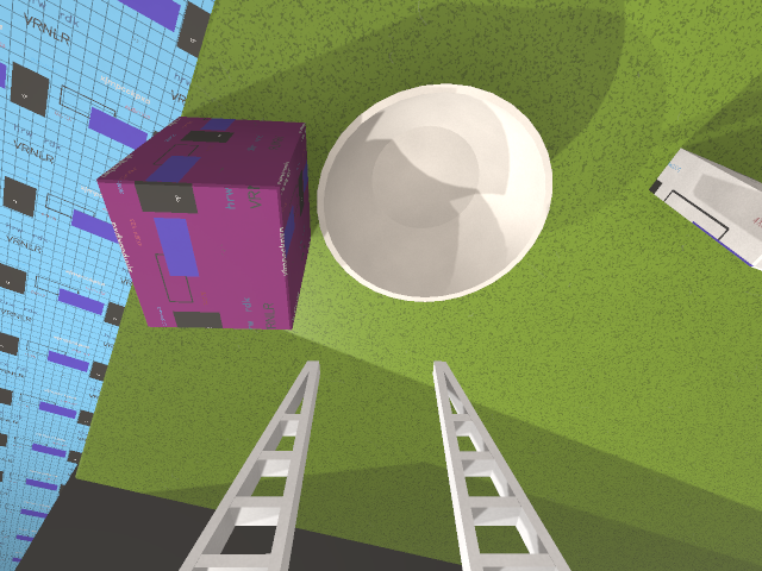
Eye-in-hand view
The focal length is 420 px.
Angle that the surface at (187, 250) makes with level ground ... 0 degrees
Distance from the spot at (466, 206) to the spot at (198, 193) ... 13.8 cm
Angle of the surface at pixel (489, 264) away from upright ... 17 degrees
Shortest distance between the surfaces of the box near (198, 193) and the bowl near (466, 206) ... 0.8 cm
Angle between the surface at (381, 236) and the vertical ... 44 degrees
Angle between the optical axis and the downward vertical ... 36 degrees
